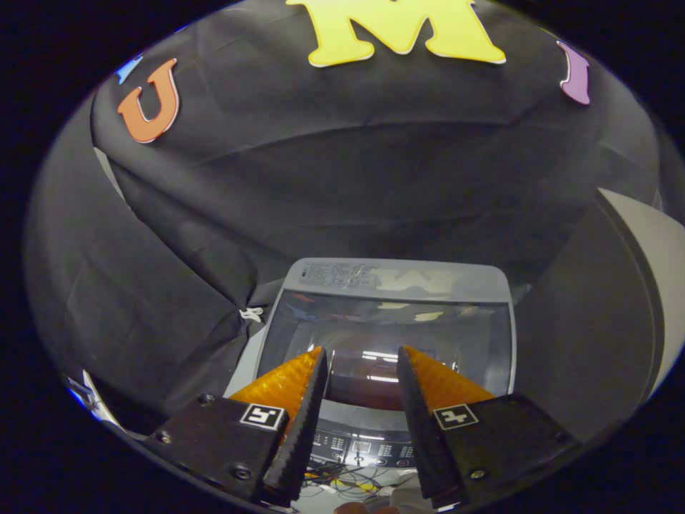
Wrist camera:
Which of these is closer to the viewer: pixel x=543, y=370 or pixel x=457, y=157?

Pixel x=543, y=370.

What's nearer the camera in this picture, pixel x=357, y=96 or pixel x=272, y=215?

Pixel x=357, y=96.

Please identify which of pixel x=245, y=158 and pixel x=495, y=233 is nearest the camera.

Pixel x=245, y=158.

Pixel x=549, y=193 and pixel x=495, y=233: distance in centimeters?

24.6 centimetres.

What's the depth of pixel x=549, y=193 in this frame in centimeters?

41.6 centimetres.

